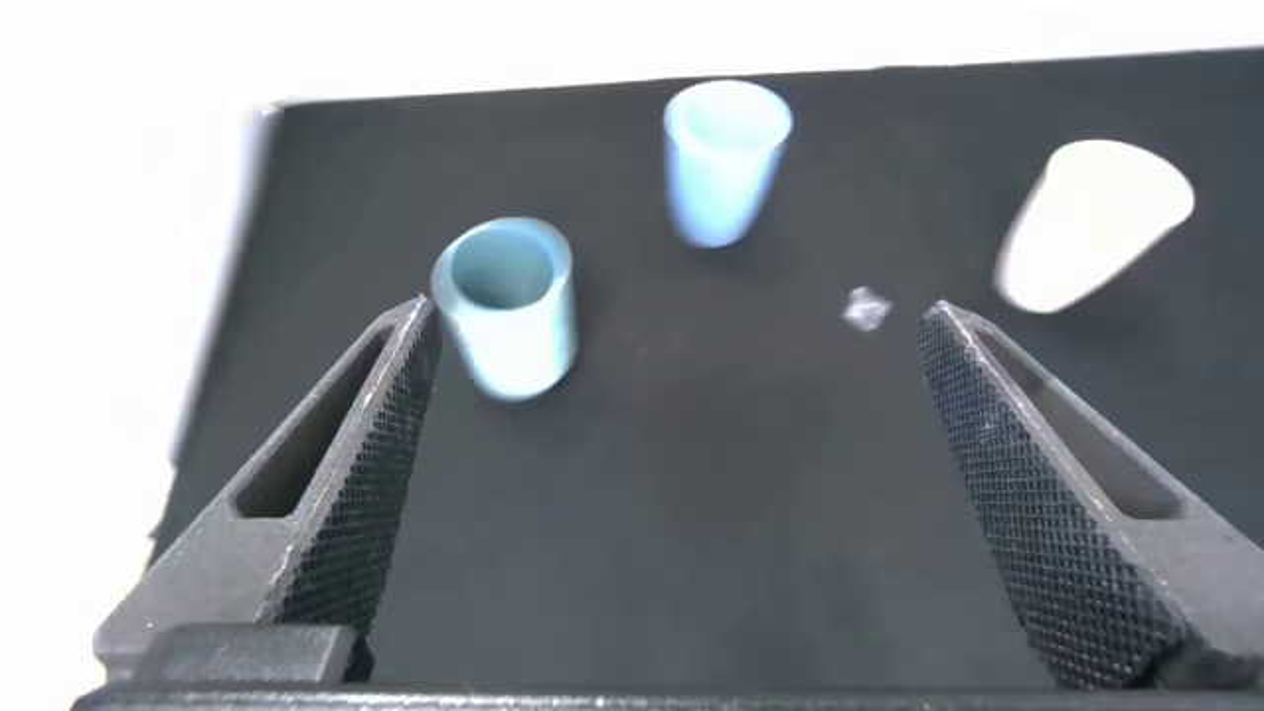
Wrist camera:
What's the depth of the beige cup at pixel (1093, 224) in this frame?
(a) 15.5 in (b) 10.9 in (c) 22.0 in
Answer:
(a) 15.5 in
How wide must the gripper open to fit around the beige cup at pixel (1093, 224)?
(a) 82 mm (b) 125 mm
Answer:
(a) 82 mm
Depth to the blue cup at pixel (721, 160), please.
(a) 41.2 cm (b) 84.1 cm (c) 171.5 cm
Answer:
(a) 41.2 cm
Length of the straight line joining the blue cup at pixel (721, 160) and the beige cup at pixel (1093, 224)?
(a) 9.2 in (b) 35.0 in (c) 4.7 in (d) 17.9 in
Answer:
(a) 9.2 in
